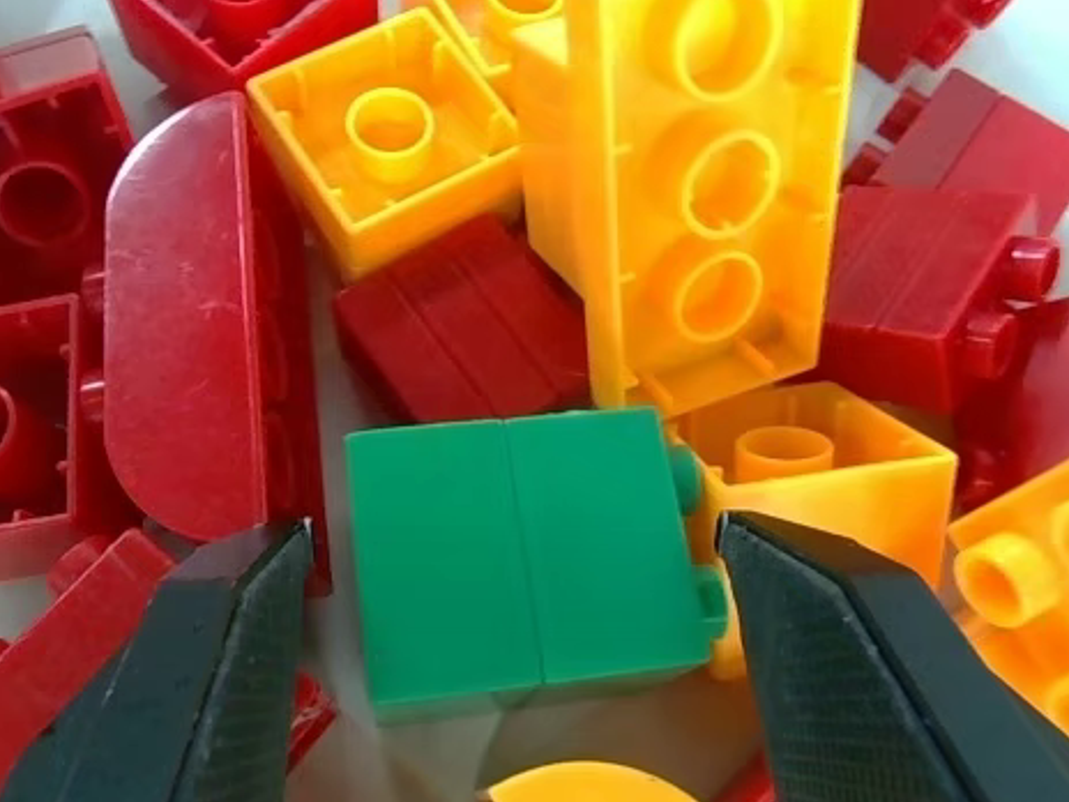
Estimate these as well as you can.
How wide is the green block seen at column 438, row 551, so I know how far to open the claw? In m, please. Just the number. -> 0.019
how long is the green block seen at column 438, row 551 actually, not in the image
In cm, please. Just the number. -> 3.2
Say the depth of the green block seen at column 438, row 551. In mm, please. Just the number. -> 104
